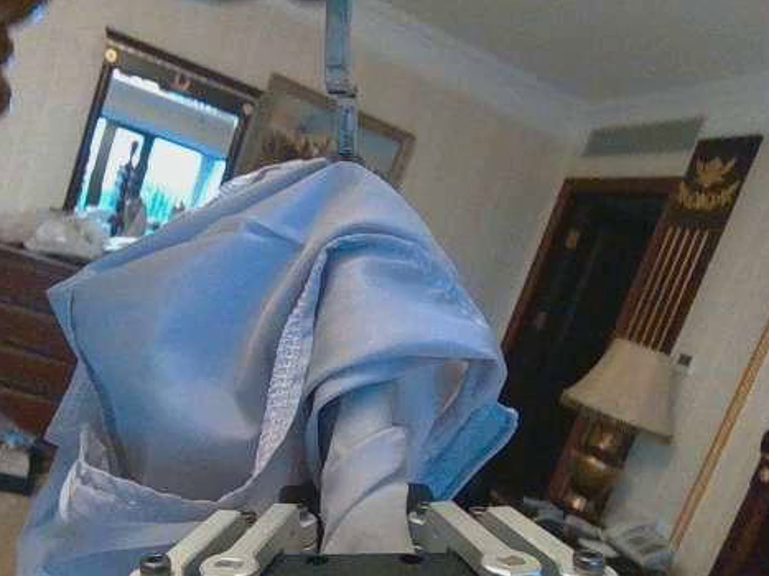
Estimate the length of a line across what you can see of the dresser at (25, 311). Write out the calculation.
Actual span ≈ 70.1 cm
Opposite edges: (9, 415), (34, 254)
Span in pixels = √((34 − 9)² + (415 − 254)²) = 163 px
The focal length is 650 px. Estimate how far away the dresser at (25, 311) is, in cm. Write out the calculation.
Depth = focal length × actual span / span in pixels = 650 × 70.1 / 163 = 279.5 cm
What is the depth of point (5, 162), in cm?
295.1
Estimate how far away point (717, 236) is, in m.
2.644
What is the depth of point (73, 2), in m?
2.872
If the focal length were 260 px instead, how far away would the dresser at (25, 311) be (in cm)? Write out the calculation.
Depth = focal length × actual span / span in pixels = 260 × 70.1 / 163 = 111.8 cm
